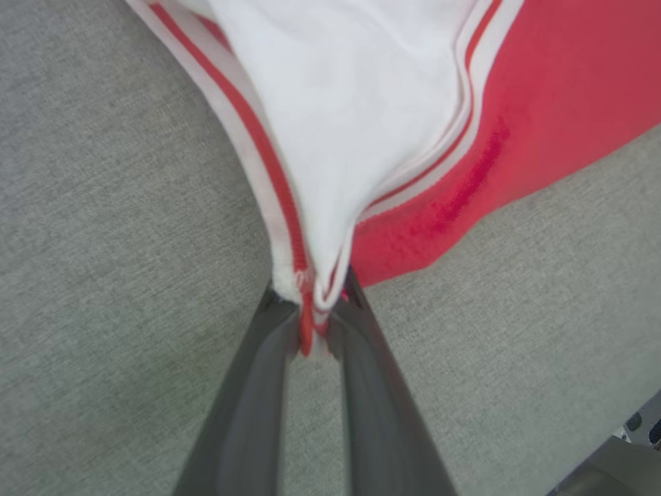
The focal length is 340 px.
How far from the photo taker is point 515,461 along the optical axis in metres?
0.161

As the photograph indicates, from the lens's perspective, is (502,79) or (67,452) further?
(502,79)

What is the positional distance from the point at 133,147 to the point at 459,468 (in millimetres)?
185

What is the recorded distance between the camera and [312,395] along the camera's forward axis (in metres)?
0.128

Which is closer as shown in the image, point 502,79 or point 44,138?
point 44,138

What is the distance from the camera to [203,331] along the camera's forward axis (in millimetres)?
116

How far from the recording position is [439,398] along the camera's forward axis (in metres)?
0.143

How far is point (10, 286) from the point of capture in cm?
10.0

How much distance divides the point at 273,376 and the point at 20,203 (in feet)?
0.348

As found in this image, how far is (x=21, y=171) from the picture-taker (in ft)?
0.328

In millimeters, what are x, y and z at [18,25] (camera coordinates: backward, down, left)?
(-99, -77, 107)

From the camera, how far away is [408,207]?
0.129 metres

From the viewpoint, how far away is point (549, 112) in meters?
0.141

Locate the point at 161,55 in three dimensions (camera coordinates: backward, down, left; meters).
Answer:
(-0.109, -0.068, 0.059)

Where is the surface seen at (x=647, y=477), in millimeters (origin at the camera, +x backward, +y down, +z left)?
(-294, 196, -270)

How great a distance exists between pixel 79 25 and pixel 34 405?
0.433 feet

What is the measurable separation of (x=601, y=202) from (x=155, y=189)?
0.618 feet

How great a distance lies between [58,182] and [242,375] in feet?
0.315

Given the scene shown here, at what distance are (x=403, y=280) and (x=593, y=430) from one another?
0.442 ft

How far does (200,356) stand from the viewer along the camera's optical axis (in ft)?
0.380

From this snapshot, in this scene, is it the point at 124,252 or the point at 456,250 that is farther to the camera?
the point at 456,250
